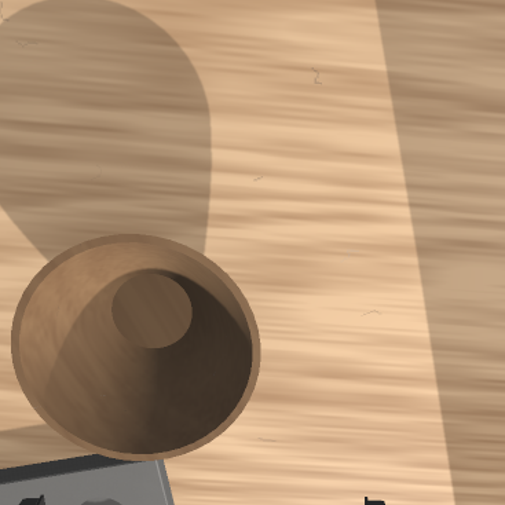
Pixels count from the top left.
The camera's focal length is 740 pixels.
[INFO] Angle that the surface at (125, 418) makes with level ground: 60 degrees
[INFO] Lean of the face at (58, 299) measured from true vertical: 30 degrees
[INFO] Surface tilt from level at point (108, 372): 57 degrees
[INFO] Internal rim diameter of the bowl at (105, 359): 0.075 meters
